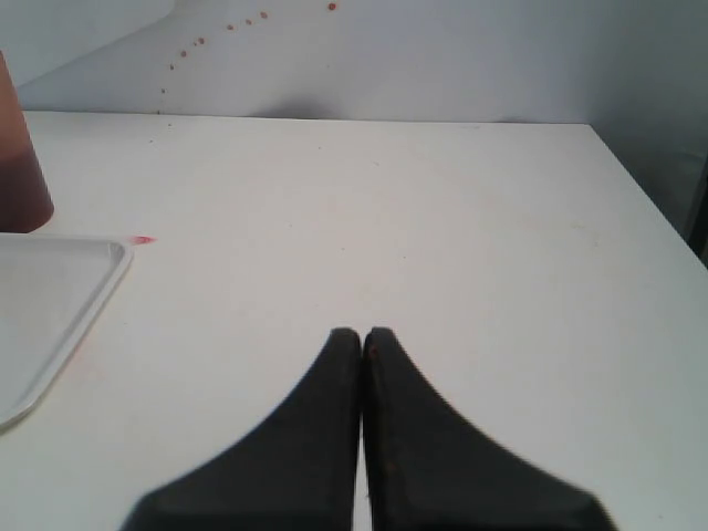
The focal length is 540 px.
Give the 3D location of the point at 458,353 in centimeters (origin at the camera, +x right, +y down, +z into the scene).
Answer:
(7.1, 7.4, 36.7)

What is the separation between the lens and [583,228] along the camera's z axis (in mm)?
504

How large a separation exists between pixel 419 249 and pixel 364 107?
12.42 inches

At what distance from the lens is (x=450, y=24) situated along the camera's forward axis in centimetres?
65.9

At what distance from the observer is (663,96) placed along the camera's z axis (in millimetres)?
695

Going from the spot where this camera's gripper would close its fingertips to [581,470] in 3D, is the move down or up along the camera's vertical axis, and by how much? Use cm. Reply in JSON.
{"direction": "down", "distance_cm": 8.8}

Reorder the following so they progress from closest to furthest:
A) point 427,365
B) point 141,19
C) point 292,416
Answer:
point 292,416 → point 427,365 → point 141,19

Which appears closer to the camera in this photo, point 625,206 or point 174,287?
point 174,287

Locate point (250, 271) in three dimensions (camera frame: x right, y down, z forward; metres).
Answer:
(-0.083, 0.023, 0.440)

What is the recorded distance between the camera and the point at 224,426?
12.40 inches

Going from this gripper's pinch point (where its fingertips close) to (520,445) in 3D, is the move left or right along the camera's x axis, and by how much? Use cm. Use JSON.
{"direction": "right", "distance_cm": 9.2}

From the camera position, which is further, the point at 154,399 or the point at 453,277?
the point at 453,277

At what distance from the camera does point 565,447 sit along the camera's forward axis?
0.31m

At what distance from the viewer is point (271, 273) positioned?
1.435ft

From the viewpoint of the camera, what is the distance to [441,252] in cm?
46.7

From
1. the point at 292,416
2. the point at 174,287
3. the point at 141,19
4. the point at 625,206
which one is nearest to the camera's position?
the point at 292,416

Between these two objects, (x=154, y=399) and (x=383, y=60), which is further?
(x=383, y=60)

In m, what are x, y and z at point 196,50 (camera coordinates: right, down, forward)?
(-0.194, -0.238, 0.677)

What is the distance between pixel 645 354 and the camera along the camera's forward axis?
0.37 metres

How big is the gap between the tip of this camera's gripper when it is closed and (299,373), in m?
0.24

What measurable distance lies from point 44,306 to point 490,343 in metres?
0.32

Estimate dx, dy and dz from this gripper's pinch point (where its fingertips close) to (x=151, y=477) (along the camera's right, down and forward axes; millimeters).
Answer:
(-108, 89, 168)

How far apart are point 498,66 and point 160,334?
0.52m

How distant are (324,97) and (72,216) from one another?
1.140 ft

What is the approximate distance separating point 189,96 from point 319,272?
392 mm

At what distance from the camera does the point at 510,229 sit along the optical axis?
50.0 centimetres

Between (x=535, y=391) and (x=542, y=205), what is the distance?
249mm
